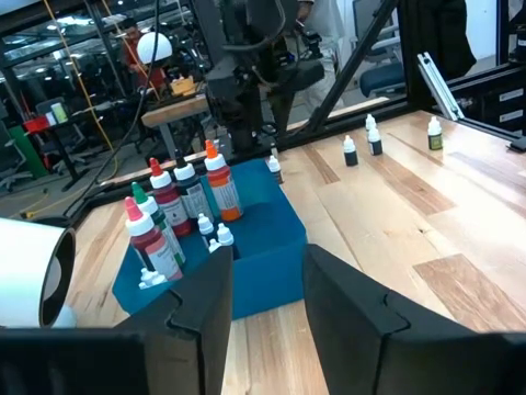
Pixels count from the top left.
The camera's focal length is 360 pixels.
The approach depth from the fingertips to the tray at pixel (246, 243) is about 0.321 metres.
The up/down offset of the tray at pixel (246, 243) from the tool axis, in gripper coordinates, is 0.155 metres down.
